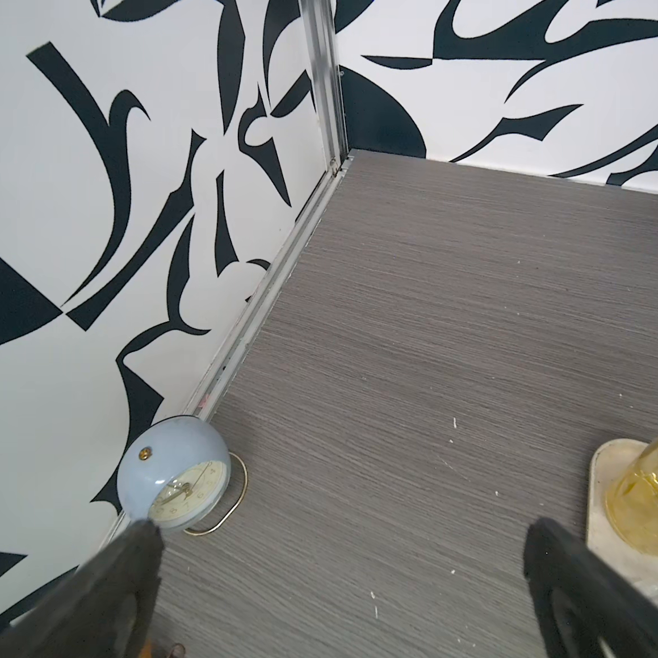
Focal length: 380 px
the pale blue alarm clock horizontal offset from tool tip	0.12 meters to the left
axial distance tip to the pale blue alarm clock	0.16 meters
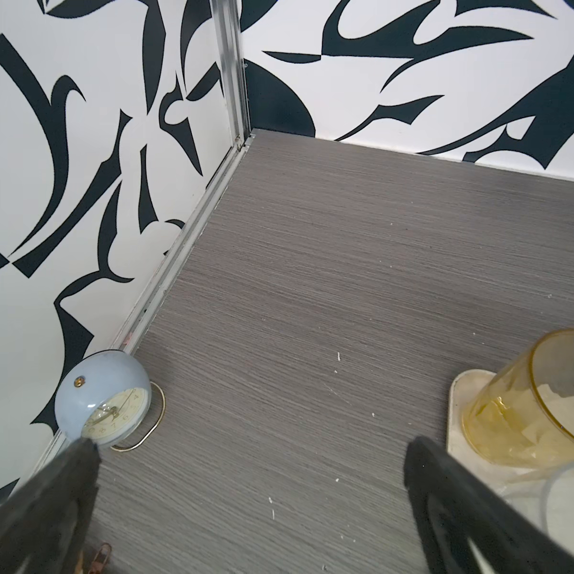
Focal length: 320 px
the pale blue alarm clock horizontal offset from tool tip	0.13 meters to the left
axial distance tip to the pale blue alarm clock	0.16 meters
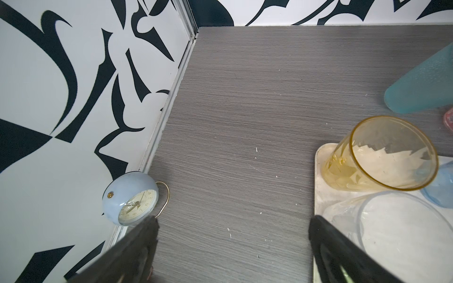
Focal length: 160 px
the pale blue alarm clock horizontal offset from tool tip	0.17 meters to the left
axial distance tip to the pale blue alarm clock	0.14 meters
